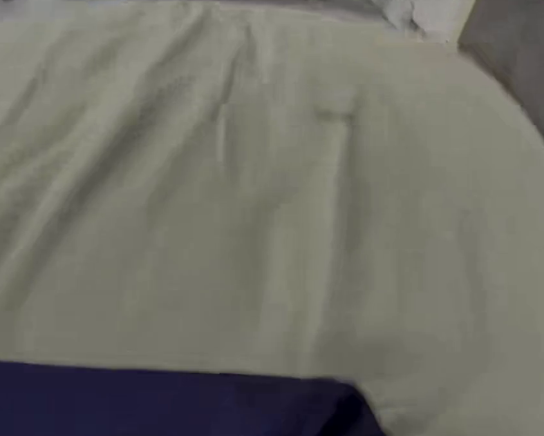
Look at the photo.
(1) Find the difference in distance from the camera, the spot at (217, 129) versus the spot at (280, 366). Use millimetres.
Solution: 97 mm
(2) ok so the spot at (517, 134) and the spot at (517, 319), which one is further away from the camera in this shot
Solution: the spot at (517, 134)
(3) What's the depth of the spot at (357, 149) in this frame? Use millimetres.
Solution: 242 mm
